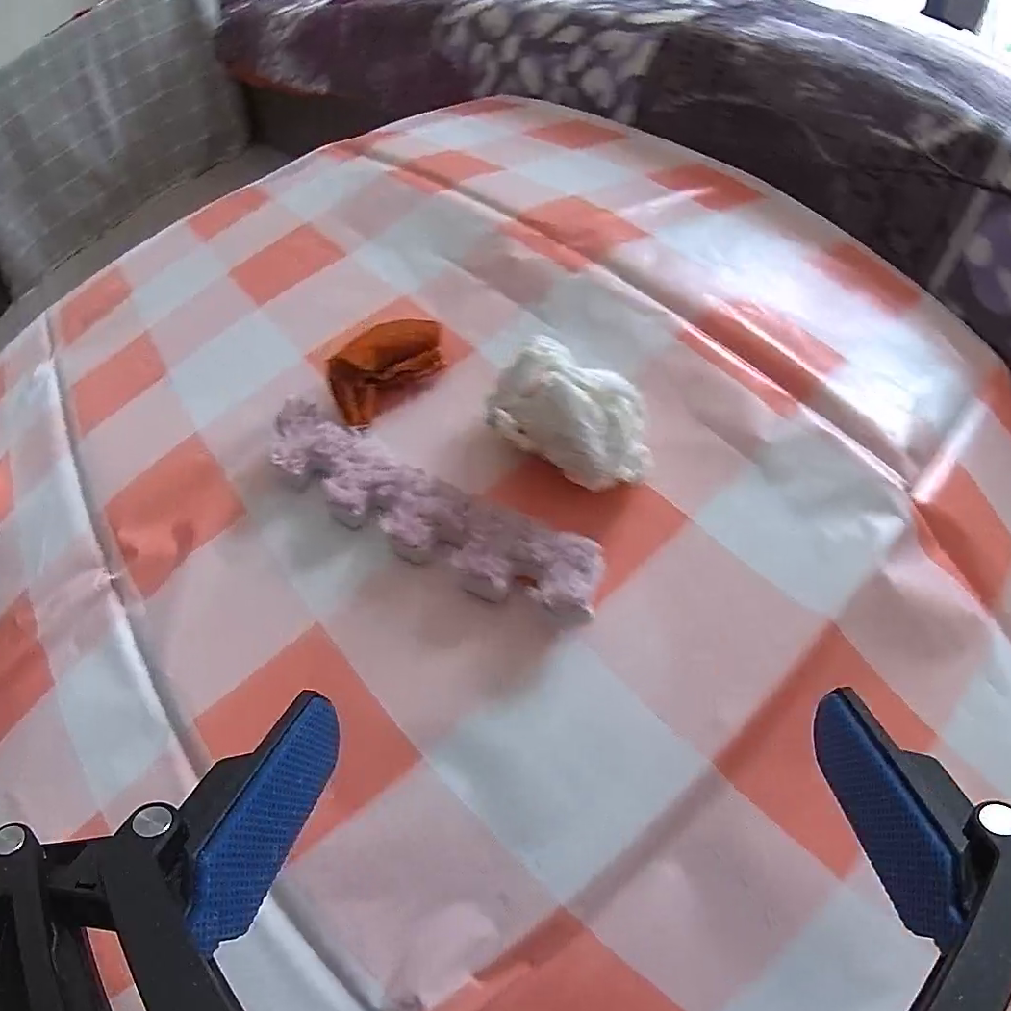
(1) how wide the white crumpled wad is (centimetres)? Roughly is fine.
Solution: 3 cm
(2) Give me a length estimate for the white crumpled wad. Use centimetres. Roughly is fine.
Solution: 6 cm
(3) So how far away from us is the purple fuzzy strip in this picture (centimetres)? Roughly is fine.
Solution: 18 cm
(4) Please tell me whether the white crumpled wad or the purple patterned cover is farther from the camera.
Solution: The purple patterned cover
